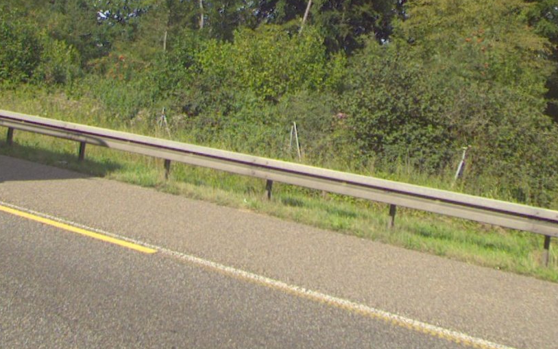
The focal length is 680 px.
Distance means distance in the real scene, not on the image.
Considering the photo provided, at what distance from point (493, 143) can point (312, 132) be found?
218 inches

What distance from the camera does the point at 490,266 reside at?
8.44m

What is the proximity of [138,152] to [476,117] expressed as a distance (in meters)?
8.57

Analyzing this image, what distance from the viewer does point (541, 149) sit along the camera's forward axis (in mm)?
15778

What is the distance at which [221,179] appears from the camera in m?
12.8

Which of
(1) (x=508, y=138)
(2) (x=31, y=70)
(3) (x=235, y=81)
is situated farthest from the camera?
(2) (x=31, y=70)

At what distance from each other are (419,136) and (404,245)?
8068 mm

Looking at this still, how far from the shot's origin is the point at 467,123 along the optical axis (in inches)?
643

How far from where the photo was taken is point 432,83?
18550 millimetres

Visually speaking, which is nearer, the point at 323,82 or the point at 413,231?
the point at 413,231

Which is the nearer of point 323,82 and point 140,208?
point 140,208

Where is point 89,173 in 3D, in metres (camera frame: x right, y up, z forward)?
(-3.21, 0.02, 11.32)

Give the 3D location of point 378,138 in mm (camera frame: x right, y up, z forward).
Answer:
(2454, 876, 16880)

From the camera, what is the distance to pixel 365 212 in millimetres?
11997

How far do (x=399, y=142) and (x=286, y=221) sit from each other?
762cm

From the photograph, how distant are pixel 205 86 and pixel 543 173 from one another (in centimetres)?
1085

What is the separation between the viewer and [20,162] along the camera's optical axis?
11526mm

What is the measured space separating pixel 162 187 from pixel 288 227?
112 inches

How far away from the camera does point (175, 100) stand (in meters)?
23.3

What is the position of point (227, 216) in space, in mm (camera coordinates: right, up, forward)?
(-707, -533, 9175)

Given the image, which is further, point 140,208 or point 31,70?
point 31,70

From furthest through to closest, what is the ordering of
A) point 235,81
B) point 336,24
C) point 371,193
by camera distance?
point 336,24 > point 235,81 > point 371,193

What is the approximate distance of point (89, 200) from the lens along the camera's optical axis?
8.72 meters
